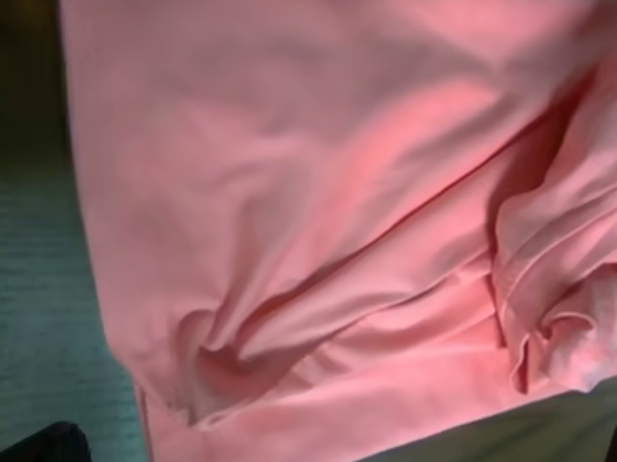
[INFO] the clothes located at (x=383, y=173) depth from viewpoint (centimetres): 18.8
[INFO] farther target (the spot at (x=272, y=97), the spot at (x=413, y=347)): spot at (x=413, y=347)
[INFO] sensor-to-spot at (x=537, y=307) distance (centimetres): 20.4
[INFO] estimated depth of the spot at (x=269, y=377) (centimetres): 19.0
